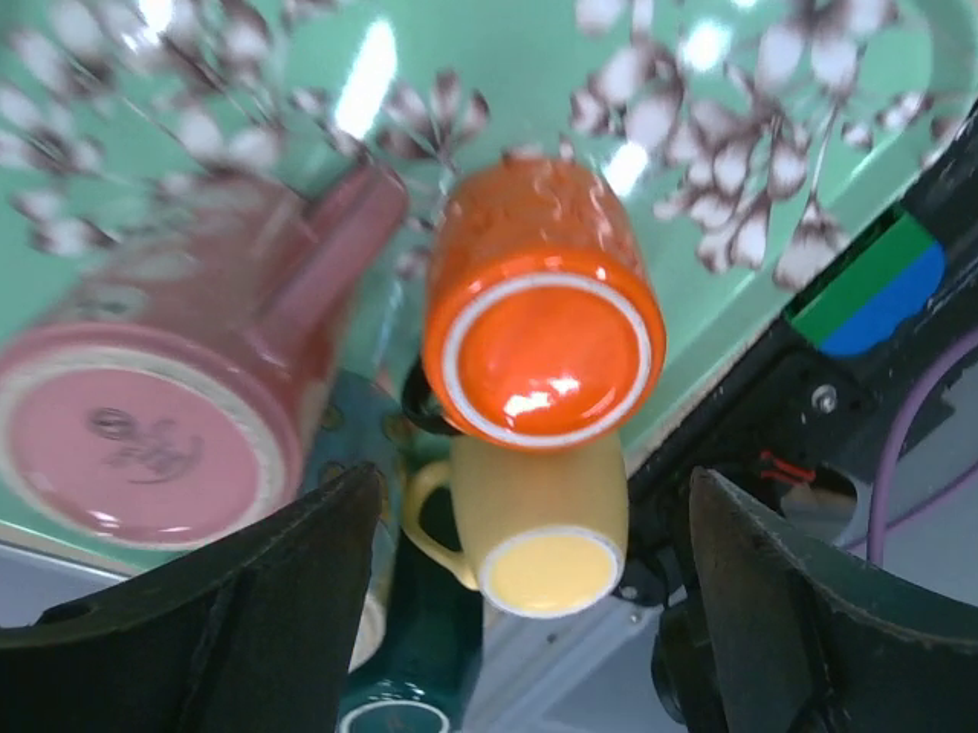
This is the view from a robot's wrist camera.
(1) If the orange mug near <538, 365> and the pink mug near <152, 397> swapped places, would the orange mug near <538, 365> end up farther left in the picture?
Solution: yes
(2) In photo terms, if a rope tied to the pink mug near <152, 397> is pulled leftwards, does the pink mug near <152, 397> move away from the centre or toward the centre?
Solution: away from the centre
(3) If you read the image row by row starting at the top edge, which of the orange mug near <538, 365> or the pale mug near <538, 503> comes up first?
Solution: the orange mug
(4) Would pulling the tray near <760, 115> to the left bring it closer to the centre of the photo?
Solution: yes
